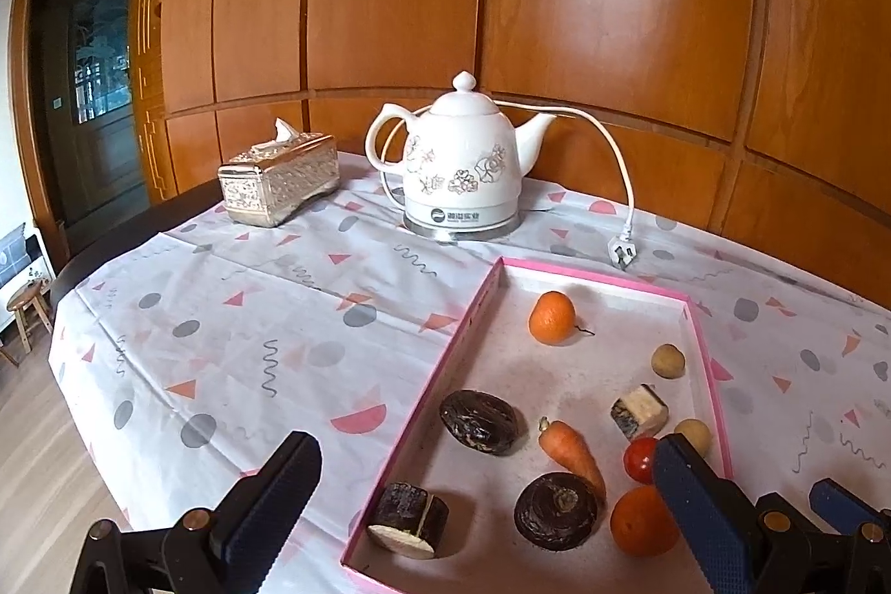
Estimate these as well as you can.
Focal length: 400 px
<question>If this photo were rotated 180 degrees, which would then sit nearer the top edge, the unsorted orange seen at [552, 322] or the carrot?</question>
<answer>The carrot</answer>
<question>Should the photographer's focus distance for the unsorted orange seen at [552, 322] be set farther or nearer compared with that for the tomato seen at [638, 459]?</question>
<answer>Farther</answer>
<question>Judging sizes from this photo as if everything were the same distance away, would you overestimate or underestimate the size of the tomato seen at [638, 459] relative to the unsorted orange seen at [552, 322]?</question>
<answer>Overestimate</answer>
